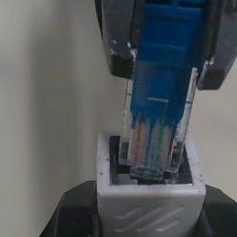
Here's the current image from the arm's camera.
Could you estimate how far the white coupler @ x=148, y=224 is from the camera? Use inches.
2.9 in.
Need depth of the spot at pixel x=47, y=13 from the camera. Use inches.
7.4 in.
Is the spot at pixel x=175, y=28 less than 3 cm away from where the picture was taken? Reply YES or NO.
NO.
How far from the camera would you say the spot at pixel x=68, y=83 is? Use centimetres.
15.1 cm.
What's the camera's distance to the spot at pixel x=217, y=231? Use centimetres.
6.8 cm.
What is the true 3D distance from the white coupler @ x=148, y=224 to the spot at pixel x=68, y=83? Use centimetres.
8.8 cm.
